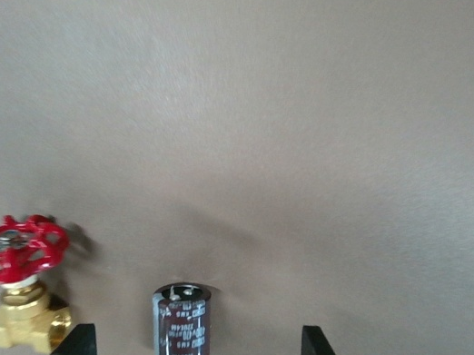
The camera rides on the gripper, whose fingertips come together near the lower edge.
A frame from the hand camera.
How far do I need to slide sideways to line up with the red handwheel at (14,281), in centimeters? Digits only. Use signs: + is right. -8.5
